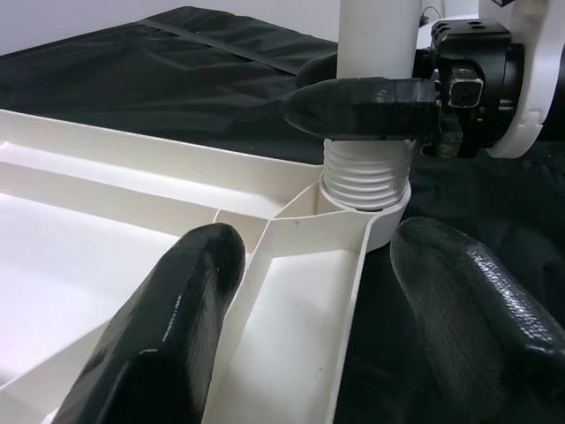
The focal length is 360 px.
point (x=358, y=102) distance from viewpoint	14.6 centimeters
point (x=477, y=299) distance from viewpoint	6.3 centimeters
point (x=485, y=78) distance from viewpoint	14.6 centimeters
